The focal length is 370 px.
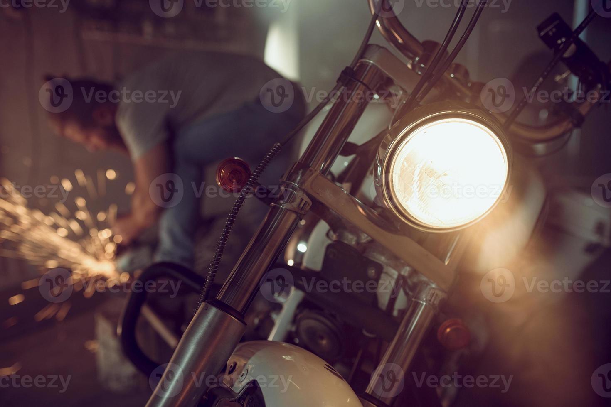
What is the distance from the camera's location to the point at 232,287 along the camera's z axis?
0.68 metres

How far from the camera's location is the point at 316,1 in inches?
111

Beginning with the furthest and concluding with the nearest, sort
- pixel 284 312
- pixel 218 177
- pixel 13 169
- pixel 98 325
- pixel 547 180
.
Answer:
pixel 13 169, pixel 98 325, pixel 547 180, pixel 284 312, pixel 218 177

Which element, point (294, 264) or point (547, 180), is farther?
point (547, 180)

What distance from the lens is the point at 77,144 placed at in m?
3.33

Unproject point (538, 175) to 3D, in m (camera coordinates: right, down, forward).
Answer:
(0.70, -0.08, 1.10)

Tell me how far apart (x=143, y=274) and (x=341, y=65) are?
2.34 metres

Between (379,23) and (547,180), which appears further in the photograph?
(547,180)

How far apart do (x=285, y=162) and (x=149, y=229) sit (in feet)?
6.03

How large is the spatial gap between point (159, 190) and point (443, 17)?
2.04 metres

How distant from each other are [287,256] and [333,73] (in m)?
2.10

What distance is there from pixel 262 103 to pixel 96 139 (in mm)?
1147

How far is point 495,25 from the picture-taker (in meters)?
2.46

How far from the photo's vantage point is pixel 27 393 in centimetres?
205

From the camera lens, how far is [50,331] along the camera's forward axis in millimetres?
2744

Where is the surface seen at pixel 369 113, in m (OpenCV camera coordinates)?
(0.18, -0.25, 1.03)

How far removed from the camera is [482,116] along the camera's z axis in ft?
2.03

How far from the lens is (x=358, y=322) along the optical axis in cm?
86

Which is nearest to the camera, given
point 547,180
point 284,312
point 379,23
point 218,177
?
point 218,177

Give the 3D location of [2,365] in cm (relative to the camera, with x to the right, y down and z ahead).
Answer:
(-195, 104, 235)

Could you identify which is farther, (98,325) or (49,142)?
(49,142)

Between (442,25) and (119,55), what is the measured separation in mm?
2766

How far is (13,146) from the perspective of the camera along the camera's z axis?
3182 mm
